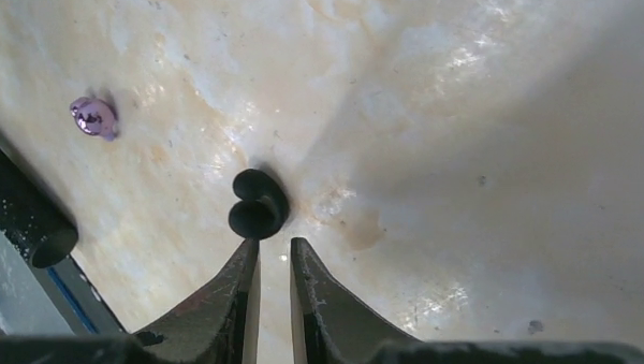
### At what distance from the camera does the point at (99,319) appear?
~15 in

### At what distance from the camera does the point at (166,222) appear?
~9 in

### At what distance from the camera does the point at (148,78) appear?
~8 in

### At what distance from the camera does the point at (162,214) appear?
~9 in

